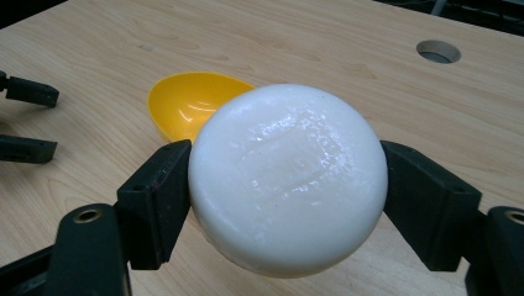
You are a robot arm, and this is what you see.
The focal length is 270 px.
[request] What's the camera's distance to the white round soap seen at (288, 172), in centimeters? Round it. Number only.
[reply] 8
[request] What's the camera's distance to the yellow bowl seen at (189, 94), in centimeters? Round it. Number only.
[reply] 24
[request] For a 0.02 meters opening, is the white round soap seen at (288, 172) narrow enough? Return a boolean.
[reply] False
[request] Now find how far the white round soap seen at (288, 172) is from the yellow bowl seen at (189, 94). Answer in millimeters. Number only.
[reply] 180
